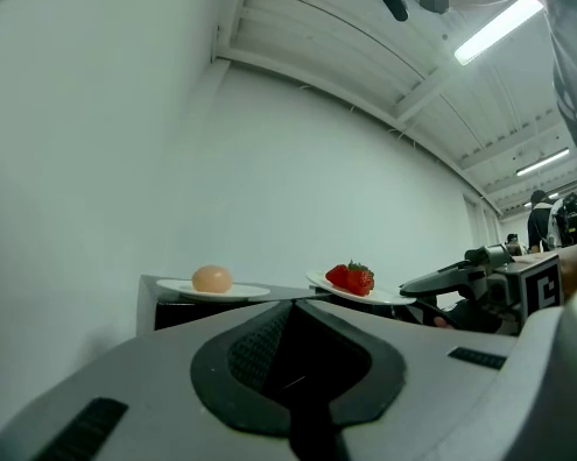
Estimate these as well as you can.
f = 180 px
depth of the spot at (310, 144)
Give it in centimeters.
122.1 cm
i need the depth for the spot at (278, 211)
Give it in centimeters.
105.0 cm
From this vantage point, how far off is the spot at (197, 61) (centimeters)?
76.2 cm
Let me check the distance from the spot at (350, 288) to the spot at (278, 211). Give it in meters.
0.863 m
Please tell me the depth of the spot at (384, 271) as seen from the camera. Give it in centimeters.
126.2 cm
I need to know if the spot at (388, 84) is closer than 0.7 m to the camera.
No
